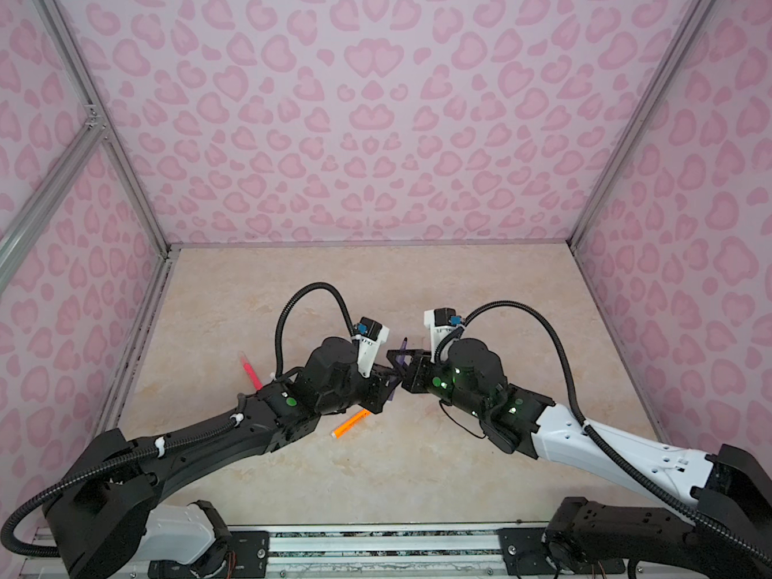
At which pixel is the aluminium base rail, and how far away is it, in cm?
(296, 554), 76.1 cm
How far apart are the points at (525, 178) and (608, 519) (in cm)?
79.1
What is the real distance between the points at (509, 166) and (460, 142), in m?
0.148
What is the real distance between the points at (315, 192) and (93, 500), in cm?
84.9
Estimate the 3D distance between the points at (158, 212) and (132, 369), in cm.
43.1
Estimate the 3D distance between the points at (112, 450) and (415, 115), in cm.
86.8
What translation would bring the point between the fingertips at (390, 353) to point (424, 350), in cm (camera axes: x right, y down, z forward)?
5.0, -1.7, -7.5
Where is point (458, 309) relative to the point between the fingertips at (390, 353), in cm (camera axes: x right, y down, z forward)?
10.8, -8.5, -6.8
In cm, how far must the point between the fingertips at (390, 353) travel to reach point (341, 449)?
23.6
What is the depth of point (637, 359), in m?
1.023
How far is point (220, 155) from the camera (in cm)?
105.1
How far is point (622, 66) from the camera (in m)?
0.891
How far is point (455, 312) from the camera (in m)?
0.733
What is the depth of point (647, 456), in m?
0.478
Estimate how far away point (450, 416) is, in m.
0.696
